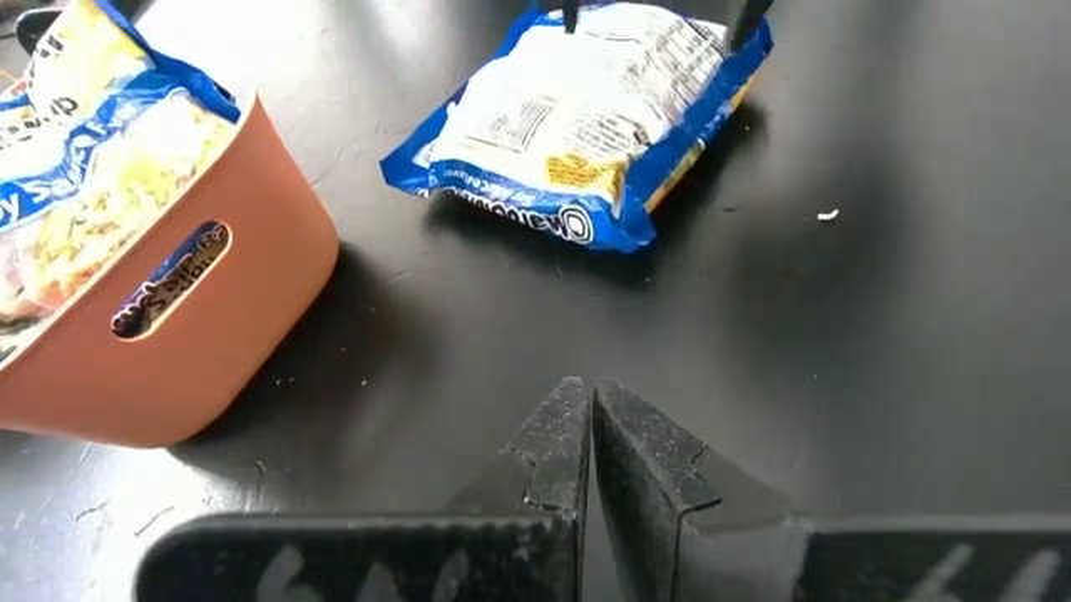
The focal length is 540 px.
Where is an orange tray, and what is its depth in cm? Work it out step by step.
Location: (97, 387)
Edges: (67, 434), (307, 181)
Span in the image = √((307 - 67)² + (434 - 181)²) = 349 px
Actual span ≈ 12.1 cm
Distance = focal length × actual span / span in the image = 540 × 12.1 / 349 = 18.7 cm
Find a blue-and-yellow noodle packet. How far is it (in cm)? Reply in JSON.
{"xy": [571, 132], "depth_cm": 19.4}
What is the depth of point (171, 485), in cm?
21.3
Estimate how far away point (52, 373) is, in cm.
16.0
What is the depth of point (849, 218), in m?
0.185
